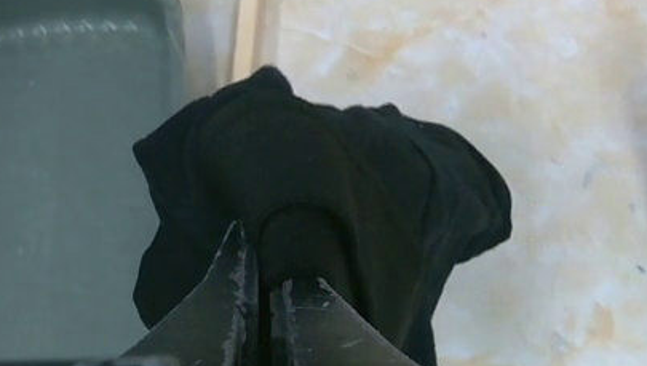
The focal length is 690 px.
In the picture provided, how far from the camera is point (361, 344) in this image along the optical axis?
86 mm

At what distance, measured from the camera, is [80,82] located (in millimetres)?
460

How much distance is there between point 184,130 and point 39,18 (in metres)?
0.340

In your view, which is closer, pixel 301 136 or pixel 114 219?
pixel 301 136

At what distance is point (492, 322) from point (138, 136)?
0.246 m

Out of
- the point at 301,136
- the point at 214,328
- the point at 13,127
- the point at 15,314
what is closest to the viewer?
the point at 214,328

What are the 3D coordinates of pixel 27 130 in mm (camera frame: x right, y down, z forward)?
(-202, -36, 456)

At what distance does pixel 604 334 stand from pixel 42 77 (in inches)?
15.31

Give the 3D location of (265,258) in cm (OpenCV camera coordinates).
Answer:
(-1.0, 1.3, 12.1)

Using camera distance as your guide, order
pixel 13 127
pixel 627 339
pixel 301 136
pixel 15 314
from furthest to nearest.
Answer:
pixel 13 127
pixel 15 314
pixel 627 339
pixel 301 136

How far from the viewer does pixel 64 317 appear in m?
0.418

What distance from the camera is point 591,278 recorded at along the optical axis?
1.303 ft

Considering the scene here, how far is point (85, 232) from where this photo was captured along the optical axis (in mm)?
431

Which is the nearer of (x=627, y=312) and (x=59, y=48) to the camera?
(x=627, y=312)

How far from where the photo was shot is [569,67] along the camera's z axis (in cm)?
43.2

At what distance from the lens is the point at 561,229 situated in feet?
1.333

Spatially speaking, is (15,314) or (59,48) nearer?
(15,314)

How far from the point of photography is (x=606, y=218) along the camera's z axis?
405 mm

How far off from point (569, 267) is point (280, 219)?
0.306 m

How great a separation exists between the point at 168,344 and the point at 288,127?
0.230ft

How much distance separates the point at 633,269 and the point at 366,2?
0.229 m

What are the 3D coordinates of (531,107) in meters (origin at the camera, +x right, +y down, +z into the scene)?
(0.125, -0.046, 0.428)

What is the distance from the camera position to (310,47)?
455 millimetres
